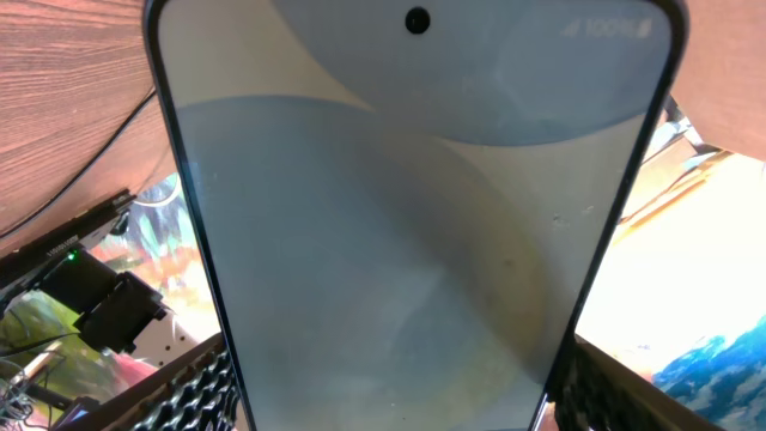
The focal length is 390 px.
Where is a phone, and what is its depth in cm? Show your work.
Pixel: (407, 240)
Edge pixels: (193, 215), (618, 215)
Size in the image = 618 - 193 = 425 px
Physical size ≈ 7.5 cm
Distance from the camera = focal length · physical size / size in the image = 390 · 7.5 / 425 = 6.9 cm
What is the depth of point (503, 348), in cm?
8.4
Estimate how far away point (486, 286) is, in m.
0.076
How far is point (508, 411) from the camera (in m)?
0.094
